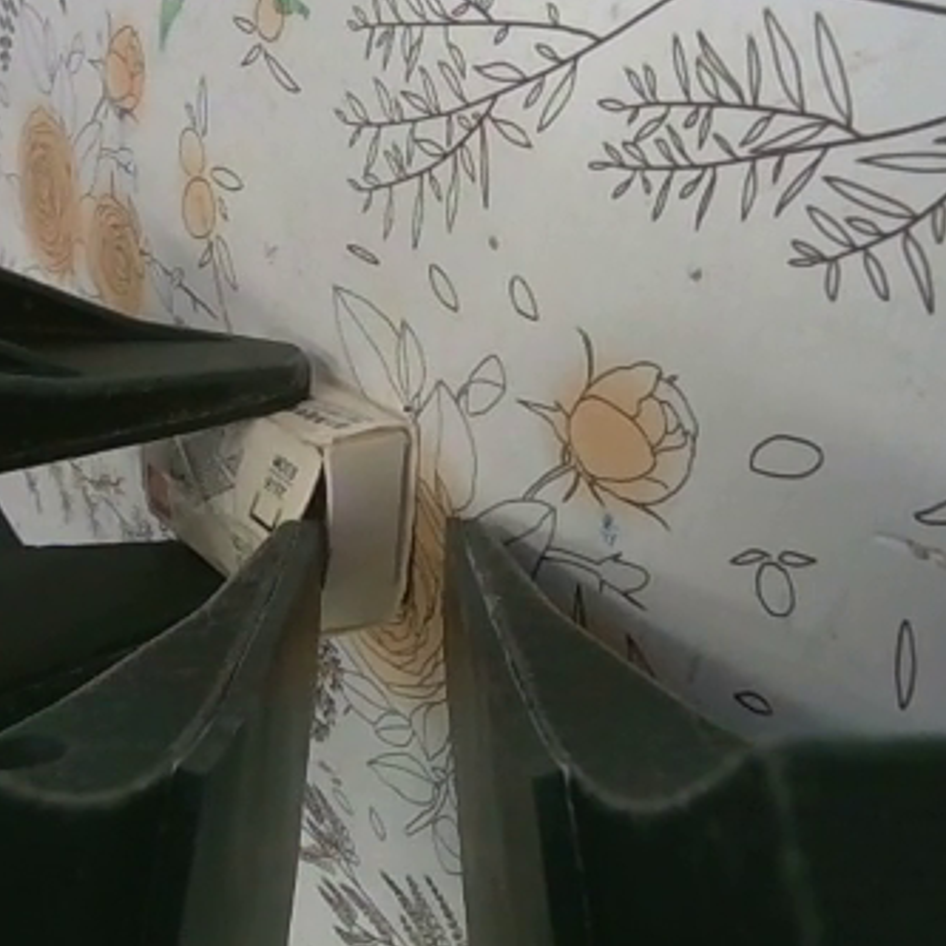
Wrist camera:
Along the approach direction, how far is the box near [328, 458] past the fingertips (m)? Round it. 0.01 meters
